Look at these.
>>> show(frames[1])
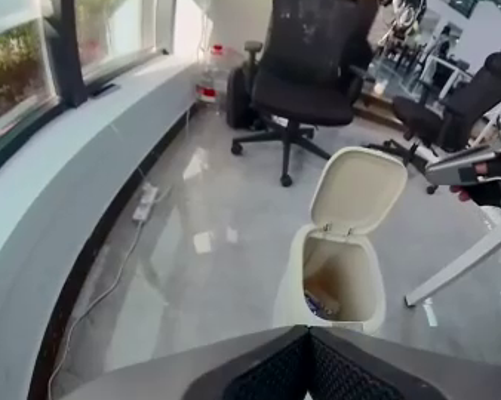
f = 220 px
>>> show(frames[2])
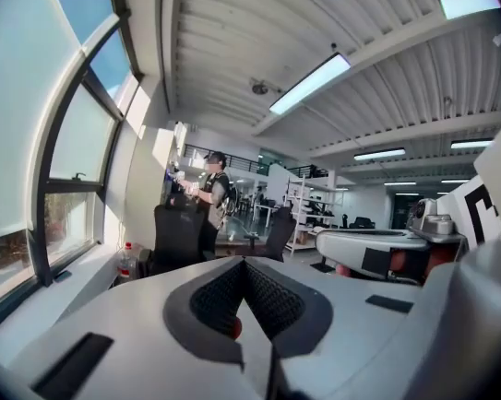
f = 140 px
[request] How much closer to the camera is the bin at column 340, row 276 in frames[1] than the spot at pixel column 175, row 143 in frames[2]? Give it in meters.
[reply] 0.925
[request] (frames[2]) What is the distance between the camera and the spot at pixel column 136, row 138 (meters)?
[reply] 1.169
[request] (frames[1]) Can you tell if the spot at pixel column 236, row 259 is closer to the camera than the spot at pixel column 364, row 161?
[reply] nope
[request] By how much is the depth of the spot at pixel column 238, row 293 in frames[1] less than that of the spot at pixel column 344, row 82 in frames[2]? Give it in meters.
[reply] 0.457
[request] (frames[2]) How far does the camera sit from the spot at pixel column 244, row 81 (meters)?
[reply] 1.562
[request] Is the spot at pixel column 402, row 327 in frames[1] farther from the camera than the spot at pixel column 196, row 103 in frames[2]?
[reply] nope
